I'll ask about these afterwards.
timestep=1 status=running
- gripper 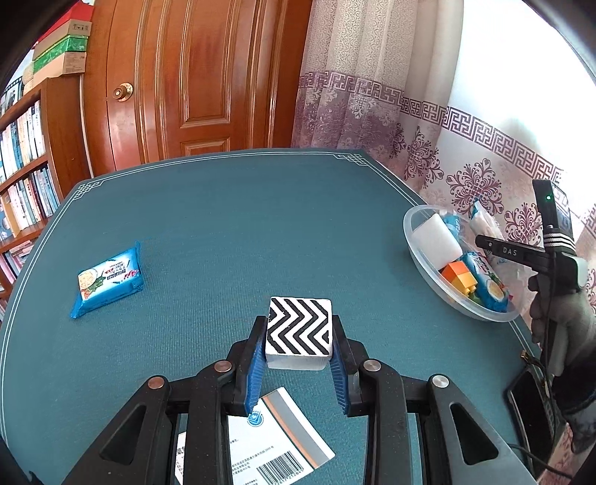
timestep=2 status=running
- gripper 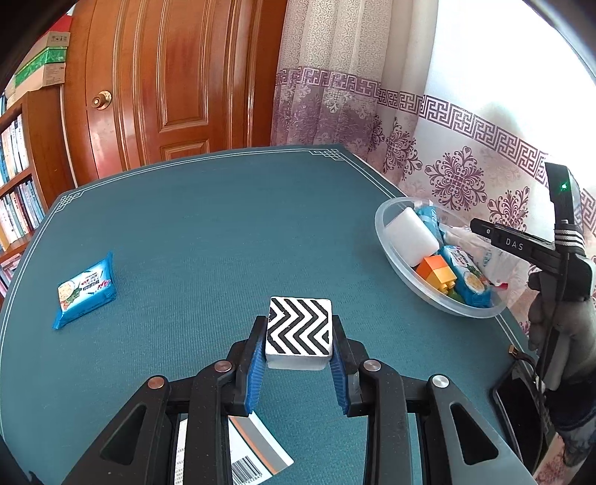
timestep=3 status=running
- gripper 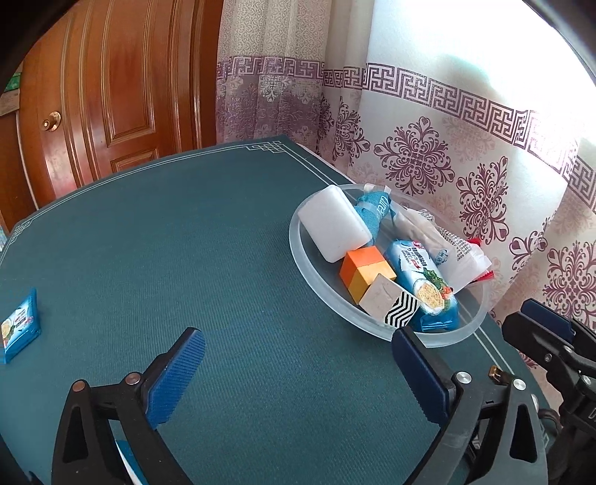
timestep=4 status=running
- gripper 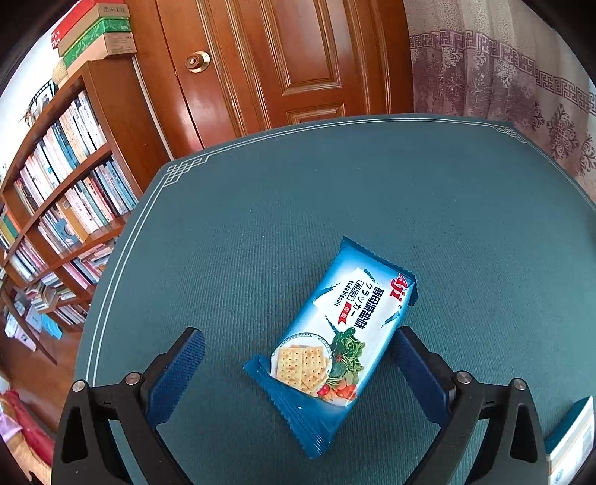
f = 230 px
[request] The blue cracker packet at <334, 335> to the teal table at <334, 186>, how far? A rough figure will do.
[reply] About 6 inches
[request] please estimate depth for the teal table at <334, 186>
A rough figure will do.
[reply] About 8 inches
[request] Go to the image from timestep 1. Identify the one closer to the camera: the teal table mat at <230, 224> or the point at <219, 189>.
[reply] The teal table mat at <230, 224>
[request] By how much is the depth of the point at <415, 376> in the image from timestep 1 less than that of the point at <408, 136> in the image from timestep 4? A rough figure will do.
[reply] 3 inches
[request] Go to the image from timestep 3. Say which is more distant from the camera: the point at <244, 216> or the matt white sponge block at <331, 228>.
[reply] The point at <244, 216>
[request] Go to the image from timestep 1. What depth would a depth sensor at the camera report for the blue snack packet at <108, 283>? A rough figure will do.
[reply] About 7 inches
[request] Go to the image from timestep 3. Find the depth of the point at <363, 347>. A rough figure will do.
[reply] About 7 inches
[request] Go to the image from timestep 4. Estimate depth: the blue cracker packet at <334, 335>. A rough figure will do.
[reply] About 4 inches
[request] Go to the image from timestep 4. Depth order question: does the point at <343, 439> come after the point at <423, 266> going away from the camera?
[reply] No
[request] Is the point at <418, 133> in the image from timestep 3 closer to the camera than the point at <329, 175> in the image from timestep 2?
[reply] Yes
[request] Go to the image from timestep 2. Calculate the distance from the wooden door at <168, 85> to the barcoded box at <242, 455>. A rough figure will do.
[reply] About 37 inches
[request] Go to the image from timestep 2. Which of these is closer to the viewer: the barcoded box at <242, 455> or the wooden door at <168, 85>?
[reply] The barcoded box
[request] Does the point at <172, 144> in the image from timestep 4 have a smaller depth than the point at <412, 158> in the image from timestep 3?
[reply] No
